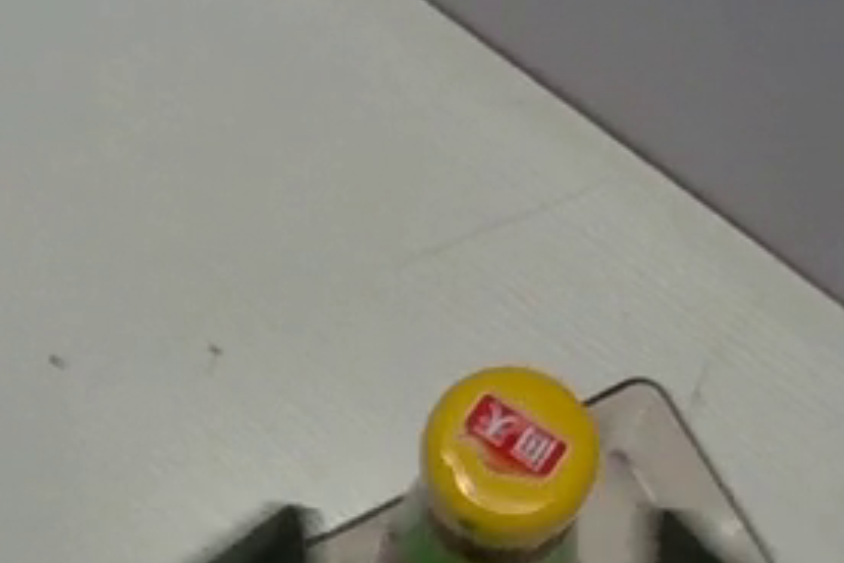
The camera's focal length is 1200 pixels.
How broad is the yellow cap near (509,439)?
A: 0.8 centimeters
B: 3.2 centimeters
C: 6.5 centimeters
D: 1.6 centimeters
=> B
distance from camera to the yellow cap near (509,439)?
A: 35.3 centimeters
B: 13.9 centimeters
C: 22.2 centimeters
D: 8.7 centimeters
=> C
